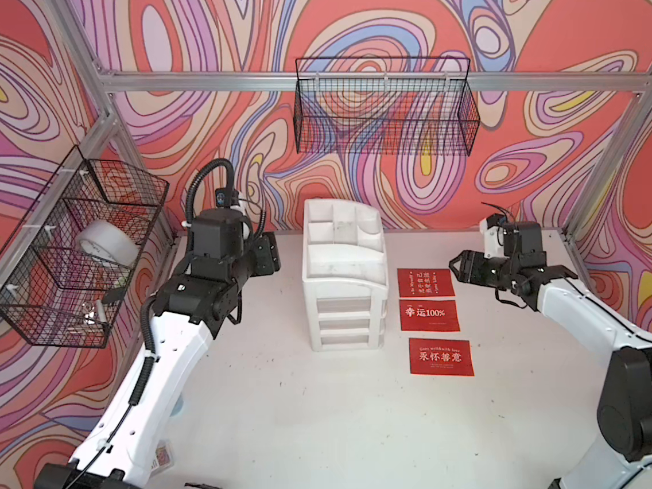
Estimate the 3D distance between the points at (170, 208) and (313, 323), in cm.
60.4
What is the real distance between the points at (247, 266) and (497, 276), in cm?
46.2
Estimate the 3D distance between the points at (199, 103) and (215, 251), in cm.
58.3
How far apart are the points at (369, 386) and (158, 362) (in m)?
0.557
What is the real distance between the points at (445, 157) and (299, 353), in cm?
62.1
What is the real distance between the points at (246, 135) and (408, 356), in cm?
66.4
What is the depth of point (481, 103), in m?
0.980
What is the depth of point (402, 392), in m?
0.926
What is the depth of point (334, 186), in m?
1.155
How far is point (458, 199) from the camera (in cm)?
119.1
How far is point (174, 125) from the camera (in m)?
1.005
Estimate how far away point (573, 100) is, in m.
0.977
